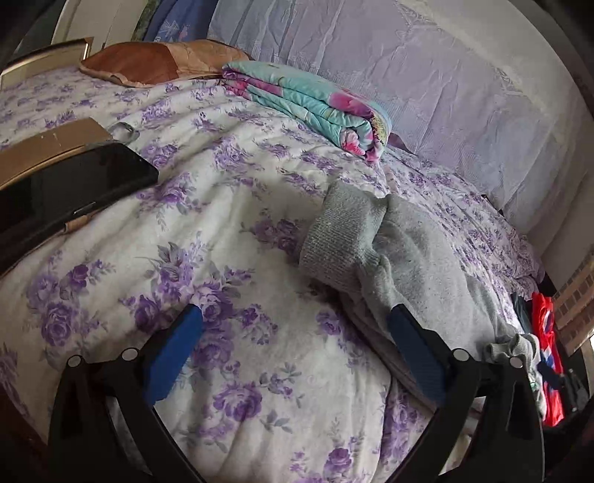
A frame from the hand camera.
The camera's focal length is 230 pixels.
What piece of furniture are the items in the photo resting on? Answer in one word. Bed
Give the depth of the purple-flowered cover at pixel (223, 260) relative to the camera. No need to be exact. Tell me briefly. Around 13 cm.
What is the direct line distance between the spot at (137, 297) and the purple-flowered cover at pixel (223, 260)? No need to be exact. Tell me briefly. Estimated: 6 cm.
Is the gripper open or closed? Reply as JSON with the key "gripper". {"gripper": "open"}
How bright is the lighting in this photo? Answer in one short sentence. The lighting is fairly dim, with soft light and dark areas around the edges.
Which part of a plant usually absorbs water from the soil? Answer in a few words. The roots
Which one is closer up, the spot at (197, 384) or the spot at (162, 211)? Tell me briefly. The spot at (197, 384), it seems.
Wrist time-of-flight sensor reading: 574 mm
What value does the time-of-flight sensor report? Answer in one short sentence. The time-of-flight sensor reports 574 mm.
